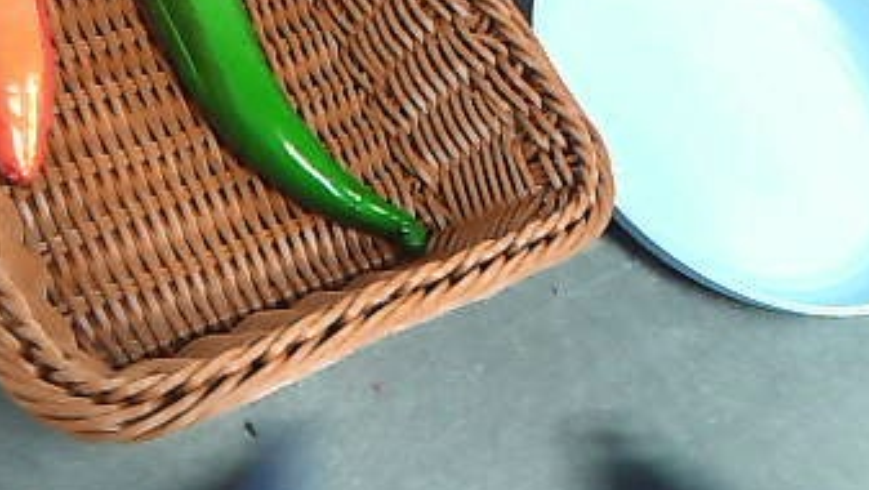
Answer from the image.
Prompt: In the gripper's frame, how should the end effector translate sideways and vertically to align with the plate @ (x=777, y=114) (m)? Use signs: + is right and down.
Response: (+0.140, +0.060)

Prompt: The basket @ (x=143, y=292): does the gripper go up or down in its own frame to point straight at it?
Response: down

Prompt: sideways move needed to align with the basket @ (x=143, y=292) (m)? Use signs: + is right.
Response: -0.091

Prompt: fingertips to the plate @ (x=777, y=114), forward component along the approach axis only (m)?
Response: 0.363

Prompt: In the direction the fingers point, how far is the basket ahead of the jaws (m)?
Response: 0.207

